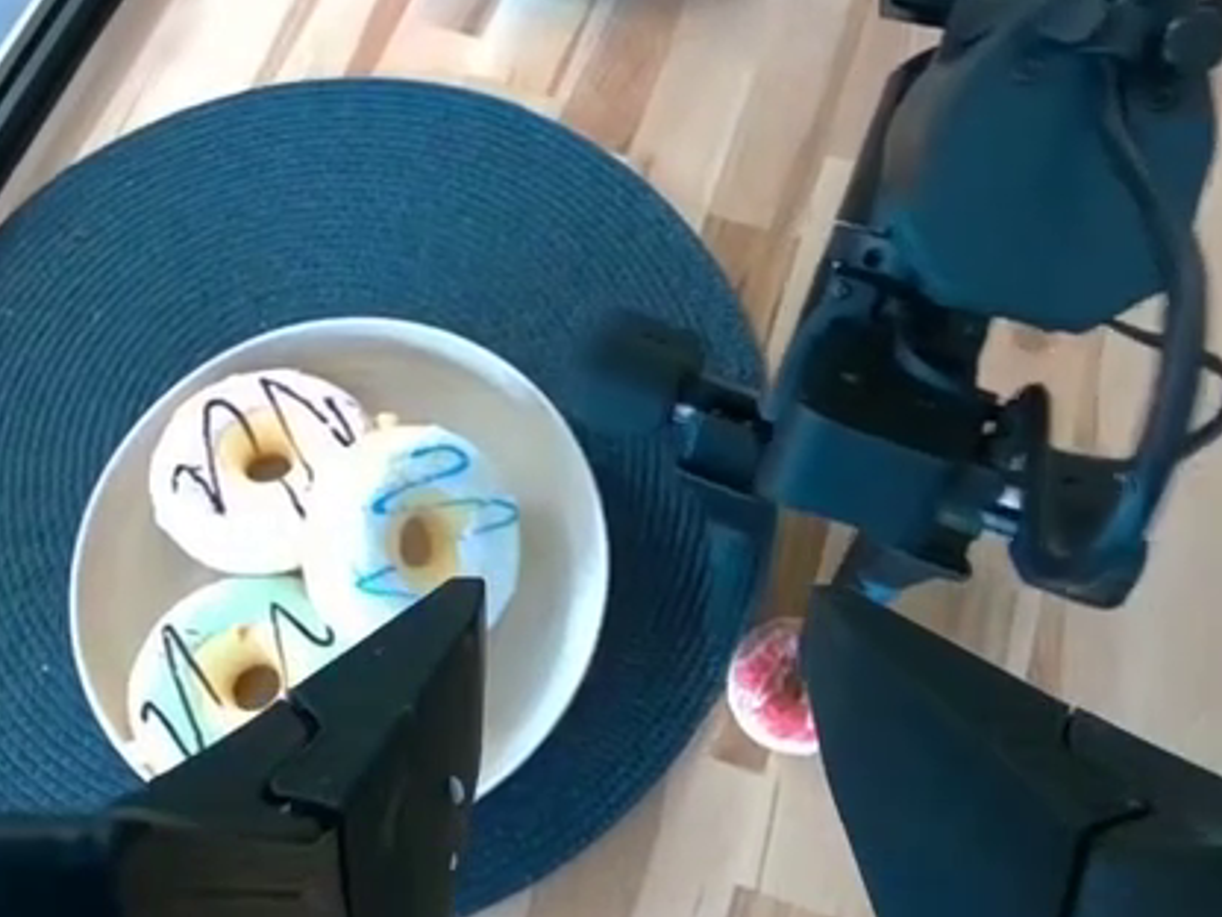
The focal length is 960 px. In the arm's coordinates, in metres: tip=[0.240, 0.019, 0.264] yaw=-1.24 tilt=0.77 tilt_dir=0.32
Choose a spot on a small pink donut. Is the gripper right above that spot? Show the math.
Small pink donut: pixel (771, 712)
Spot straight below the gripper: (606, 816)
Gap right in the image ≈ 0.062 m
Gap up in the image ≈ 0.035 m
Image right, in the arm's axes = (cos(yaw), sin(yaw)) = (cos(-1.24), sin(-1.24)) = (0.325, -0.946)
Image up, in the arm's axes = (-sin(yaw), cos(yaw)) = (0.946, 0.325)
Move = gap right × image right + gap up × image up = 0.062 × (0.325, -0.946) + 0.035 × (0.946, 0.325) = (0.053, -0.047) m
Target = tip + move = (0.240, 0.019) + (0.053, -0.047) = (0.293, -0.028) m
Distance to move = √(0.053² + (-0.047)²) = 0.071 m
Lined up (within 0.02 m)? 0.071 ≥ 0.02, so no
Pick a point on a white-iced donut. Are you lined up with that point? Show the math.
White-iced donut: pixel (412, 527)
Spot straight below the gripper: (606, 816)
Gap right in the image ≈ -0.069 m
Gap up in the image ≈ 0.095 m
Image right, in the arm's axes = (cos(yaw), sin(yaw)) = (cos(-1.24), sin(-1.24)) = (0.325, -0.946)
Image up, in the arm's axes = (-sin(yaw), cos(yaw)) = (0.946, 0.325)
Move = gap right × image right + gap up × image up = -0.069 × (0.325, -0.946) + 0.095 × (0.946, 0.325) = (0.067, 0.096) m
Target = tip + move = (0.240, 0.019) + (0.067, 0.096) = (0.307, 0.115) m
Distance to move = √(0.067² + 0.096²) = 0.117 m
Lined up (within 0.02 m)? 0.117 ≥ 0.02, so no
